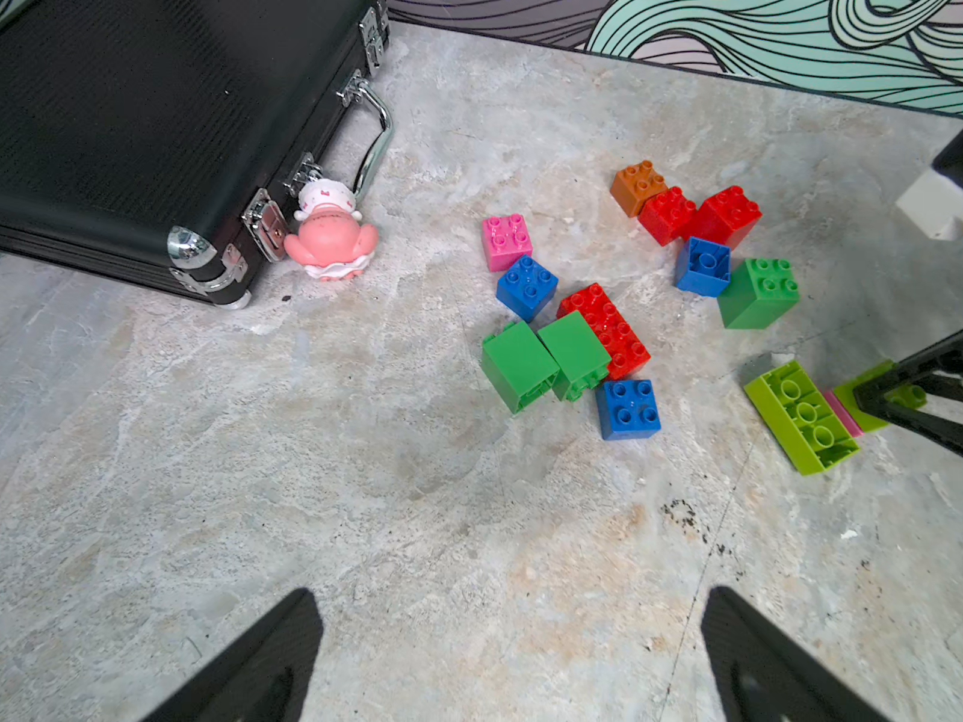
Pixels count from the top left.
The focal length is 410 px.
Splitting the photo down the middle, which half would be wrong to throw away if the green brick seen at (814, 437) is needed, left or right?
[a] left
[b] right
b
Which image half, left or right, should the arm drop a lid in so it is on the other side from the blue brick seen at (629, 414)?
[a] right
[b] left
b
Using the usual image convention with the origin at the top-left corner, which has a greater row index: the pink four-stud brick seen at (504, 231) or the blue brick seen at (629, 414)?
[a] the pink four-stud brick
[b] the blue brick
b
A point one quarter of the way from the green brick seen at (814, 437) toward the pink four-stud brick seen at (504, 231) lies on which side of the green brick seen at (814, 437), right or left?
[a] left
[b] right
a
